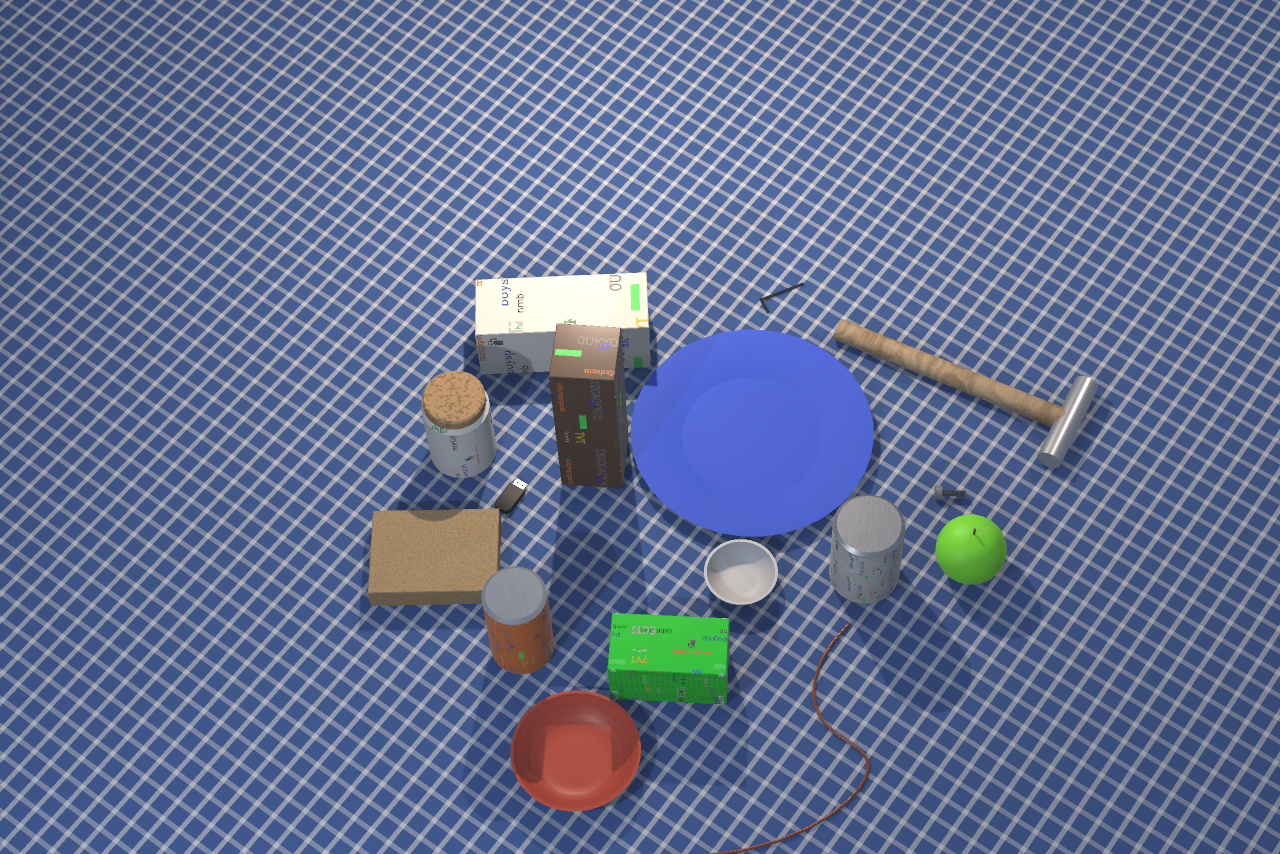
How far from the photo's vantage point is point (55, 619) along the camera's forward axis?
96.97 inches

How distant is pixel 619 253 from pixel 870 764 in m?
0.692

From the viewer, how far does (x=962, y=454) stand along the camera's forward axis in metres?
2.535

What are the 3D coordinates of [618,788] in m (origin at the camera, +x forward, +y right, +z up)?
(2.321, -0.022, -0.362)

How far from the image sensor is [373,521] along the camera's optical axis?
8.133ft

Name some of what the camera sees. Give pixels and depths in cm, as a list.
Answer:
- box [668, 658]: 233.8 cm

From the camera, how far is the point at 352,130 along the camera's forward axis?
279.9 cm

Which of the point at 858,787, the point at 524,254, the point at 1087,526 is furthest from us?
the point at 524,254

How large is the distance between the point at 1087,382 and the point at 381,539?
0.789 m

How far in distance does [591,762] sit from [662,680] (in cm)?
11.1

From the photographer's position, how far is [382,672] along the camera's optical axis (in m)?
2.419

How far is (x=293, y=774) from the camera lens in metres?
2.362

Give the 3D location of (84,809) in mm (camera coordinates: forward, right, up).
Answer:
(2349, -563, -388)

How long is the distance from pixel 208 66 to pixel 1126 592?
4.213 feet

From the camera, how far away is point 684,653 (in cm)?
234.1

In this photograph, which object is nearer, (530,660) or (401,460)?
(530,660)

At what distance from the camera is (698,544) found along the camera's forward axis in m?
2.487

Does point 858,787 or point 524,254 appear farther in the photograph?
point 524,254
